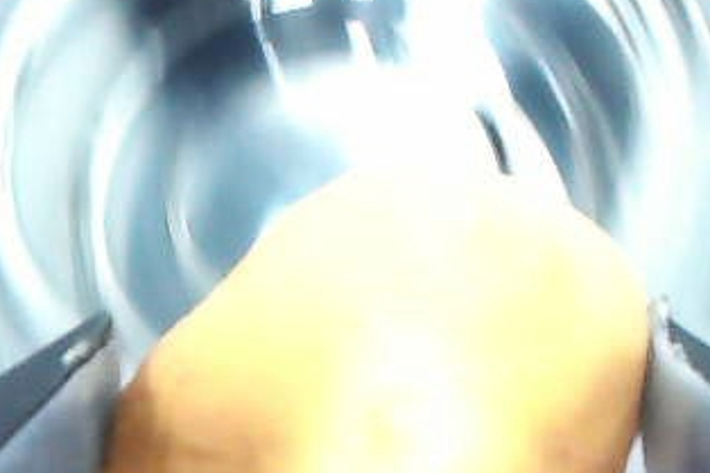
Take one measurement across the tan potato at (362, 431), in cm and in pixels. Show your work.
Physical size ≈ 6.2 cm
Opposite edges: (114, 431), (634, 431)
Size in pixels = 634 − 114 = 520 px
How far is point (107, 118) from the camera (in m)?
0.368
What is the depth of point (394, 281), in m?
0.108
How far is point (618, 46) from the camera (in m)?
0.323
